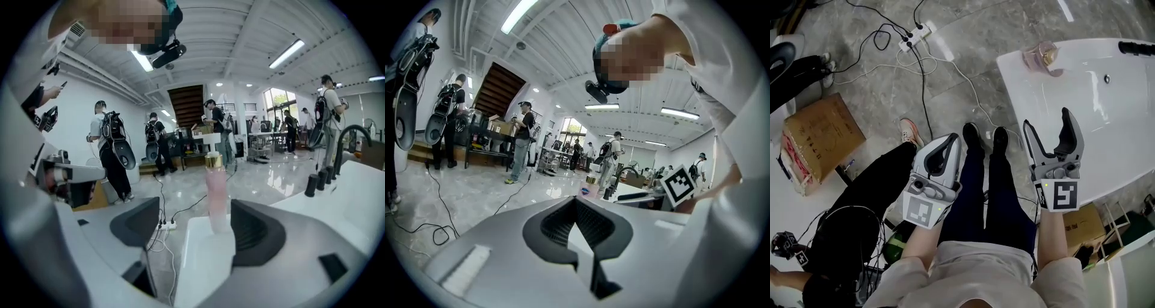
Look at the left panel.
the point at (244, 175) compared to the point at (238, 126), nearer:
point at (244, 175)
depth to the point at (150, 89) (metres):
2.49
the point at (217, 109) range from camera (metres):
1.60
